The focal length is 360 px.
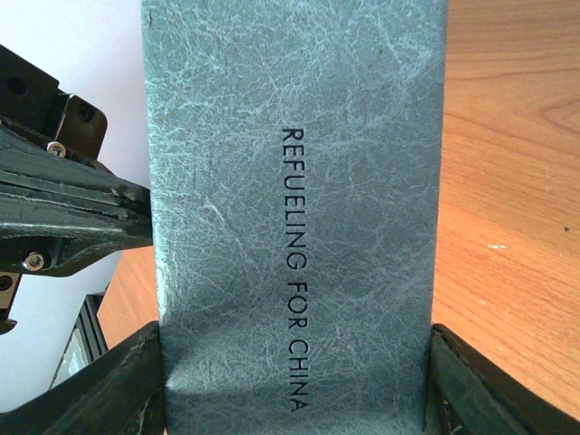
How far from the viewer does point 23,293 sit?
0.637 meters

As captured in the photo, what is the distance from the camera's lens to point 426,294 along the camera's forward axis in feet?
0.270

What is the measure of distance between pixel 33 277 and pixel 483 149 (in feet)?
2.400

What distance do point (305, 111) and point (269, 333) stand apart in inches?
2.02

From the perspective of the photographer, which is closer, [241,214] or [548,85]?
[241,214]

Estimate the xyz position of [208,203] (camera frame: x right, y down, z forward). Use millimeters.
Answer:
(-18, -3, 79)

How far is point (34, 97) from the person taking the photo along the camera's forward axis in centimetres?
14.6

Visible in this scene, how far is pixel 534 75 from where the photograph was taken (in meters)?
0.217

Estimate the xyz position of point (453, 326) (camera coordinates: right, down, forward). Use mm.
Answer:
(103, 70, 221)

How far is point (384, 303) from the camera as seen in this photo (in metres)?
0.082

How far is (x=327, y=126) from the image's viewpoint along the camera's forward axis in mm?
77

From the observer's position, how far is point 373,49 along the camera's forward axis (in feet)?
0.243

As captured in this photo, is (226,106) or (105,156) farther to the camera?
(105,156)

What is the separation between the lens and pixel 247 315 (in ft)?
0.271

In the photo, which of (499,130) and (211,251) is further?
(499,130)

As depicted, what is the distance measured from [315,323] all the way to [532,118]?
0.210 meters

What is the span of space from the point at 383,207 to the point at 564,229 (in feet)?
0.562
